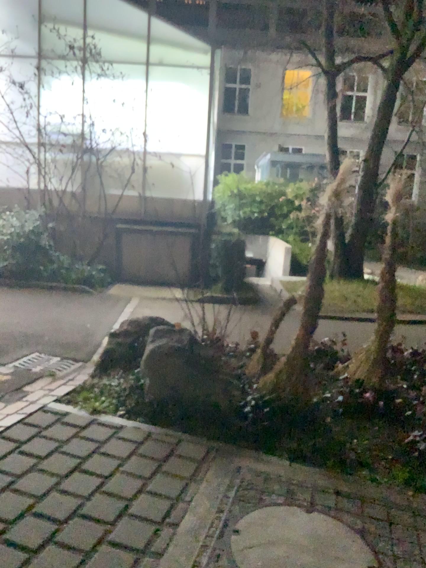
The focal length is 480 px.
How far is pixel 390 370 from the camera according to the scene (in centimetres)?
422

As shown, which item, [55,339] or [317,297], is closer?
[317,297]

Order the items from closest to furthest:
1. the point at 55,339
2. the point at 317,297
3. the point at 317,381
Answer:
the point at 317,297
the point at 317,381
the point at 55,339

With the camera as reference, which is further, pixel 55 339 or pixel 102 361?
pixel 55 339

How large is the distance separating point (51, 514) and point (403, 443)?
2221 mm

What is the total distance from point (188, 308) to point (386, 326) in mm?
1724

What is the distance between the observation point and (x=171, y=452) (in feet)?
9.16

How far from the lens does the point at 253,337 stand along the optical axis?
13.5 ft

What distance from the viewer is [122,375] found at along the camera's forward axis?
3.82 metres

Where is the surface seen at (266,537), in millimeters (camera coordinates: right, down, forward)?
(244, 1168, 2145)

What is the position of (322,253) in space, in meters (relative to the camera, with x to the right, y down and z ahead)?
(0.73, -0.17, 3.19)

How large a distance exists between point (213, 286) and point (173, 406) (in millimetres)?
1530

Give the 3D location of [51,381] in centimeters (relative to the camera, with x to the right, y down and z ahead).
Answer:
(-125, 81, 369)

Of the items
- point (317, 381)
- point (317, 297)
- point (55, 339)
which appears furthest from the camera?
point (55, 339)

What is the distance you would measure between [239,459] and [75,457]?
36.9 inches

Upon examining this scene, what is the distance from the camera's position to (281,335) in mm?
3998

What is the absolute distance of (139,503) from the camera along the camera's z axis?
2314 millimetres

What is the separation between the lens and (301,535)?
2184mm

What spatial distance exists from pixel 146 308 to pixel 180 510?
2.51m

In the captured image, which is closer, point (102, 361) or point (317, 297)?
point (317, 297)

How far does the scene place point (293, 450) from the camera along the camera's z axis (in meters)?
2.96

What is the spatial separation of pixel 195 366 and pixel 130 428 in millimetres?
633

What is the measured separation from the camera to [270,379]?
3.40m
